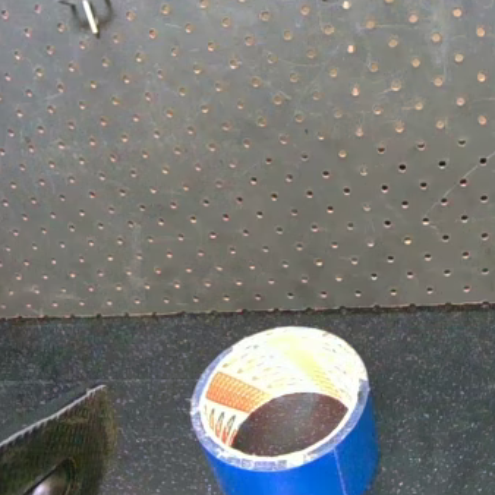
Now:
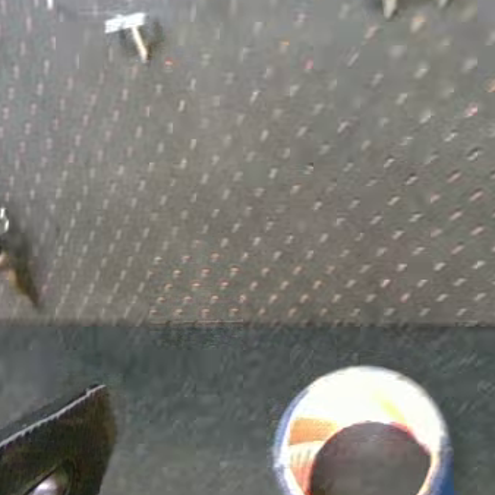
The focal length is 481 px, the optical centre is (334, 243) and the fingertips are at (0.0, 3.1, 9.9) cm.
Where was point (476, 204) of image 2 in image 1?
[403, 178]
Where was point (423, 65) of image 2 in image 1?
[353, 42]
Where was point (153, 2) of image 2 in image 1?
out of view
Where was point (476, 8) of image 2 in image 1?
out of view
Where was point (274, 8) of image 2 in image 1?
out of view
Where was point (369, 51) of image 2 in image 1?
[304, 29]
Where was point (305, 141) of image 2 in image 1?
[244, 115]
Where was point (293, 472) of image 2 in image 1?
[212, 425]
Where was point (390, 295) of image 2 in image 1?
[324, 275]
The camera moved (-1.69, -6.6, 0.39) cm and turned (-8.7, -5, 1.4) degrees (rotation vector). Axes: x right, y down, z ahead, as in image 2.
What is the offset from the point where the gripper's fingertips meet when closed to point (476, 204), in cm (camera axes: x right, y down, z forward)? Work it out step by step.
Match in image 1: (403, 178)
Lens distortion: small
Corrected for the turn = (403, 178) rotated by (8.7, 5, -1.4) degrees = (447, 97)
Disparity in y = 97 - 204 = -107 px
Pixels from centre = 97 - 243 = -146 px
Depth = (focal length * move down - pixels from centre * move ahead) / disparity = (481 * (-6.6) - (-146) * 0.39) / (-107) = (-3174.6 - (-56.94)) / (-107) = -3117.66 / (-107) = 29.1 cm
Right of the camera = (x - centre x) * depth / focal length = (476 - 334) * 29.1 / 481 = 8.6 cm
Down from the camera = (y - centre y) * depth / focal length = (204 - 243) * 29.1 / 481 = -2.4 cm
From the fingertips = (right, down, depth) - fingertips = (8.6, -2.4, 29.1) - (0.0, 3.1, 9.9) = (8.6, -5.5, 19.2) cm
Would closing now pinch that exact spot? no
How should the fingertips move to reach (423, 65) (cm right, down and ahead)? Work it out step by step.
Match in image 1: (353, 42)
Lens distortion: small
Corrected for the turn = (353, 42) rotated by (8.7, 5, -1.4) degrees = (392, -53)
Disparity in y = -53 - 65 = -118 px
Pixels from centre = -53 - 243 = -296 px
Depth = (focal length * move down - pixels from centre * move ahead) / disparity = (481 * (-6.6) - (-296) * 0.39) / (-118) = (-3174.6 - (-115.44)) / (-118) = -3059.16 / (-118) = 25.9 cm
Right of the camera = (x - centre x) * depth / focal length = (423 - 334) * 25.9 / 481 = 4.8 cm
Down from the camera = (y - centre y) * depth / focal length = (65 - 243) * 25.9 / 481 = -9.6 cm
From the fingertips = (right, down, depth) - fingertips = (4.8, -9.6, 25.9) - (0.0, 3.1, 9.9) = (4.8, -12.7, 16.0) cm
Would closing now pinch that exact spot? no
